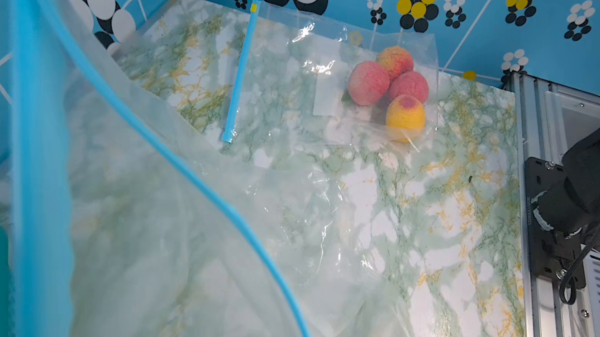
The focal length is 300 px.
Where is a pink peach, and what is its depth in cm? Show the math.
Position in the image: (369, 77)
Edge pixels: (352, 71), (382, 95)
Size in pixels = sqrt((382 - 352)**2 + (95 - 71)**2) = 38 px
Actual size ~ 6.2 cm
Depth = focal length * actual size / size in pixels = 300 * 6.2 / 38 = 48.9 cm
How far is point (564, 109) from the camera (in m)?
0.581
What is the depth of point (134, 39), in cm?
56.3
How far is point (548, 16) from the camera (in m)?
0.540
